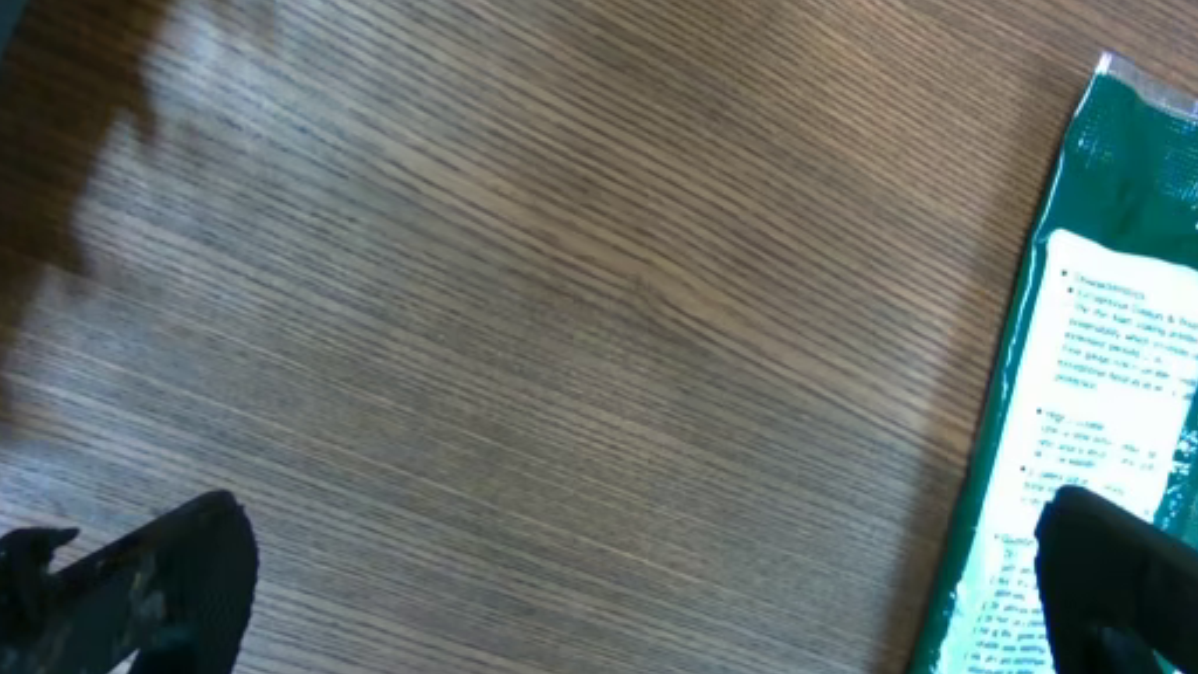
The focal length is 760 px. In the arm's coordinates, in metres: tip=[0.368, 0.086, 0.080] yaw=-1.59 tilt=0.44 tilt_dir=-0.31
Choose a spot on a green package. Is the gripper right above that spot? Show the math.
Green package: pixel (1187, 394)
Spot straight below the gripper: (593, 384)
Error right in the image ≈ 0.160 m
Error up in the image ≈ -0.004 m
Image right, in the arm's axes = (cos(yaw), sin(yaw)) = (cos(-1.59), sin(-1.59)) = (-0.019, -1.000)
Image up, in the arm's axes = (-sin(yaw), cos(yaw)) = (1.000, -0.019)
Move = error right × image right + error up × image up = 0.160 × (-0.019, -1.000) + (-0.004) × (1.000, -0.019) = (-0.007, -0.160) m
Target = tip + move = (0.368, 0.086) + (-0.007, -0.160) = (0.361, -0.074) m
Length of the move = √((-0.007)² + (-0.160)²) = 0.160 m
Lined up (within 0.02 m)? 0.160 ≥ 0.02, so no
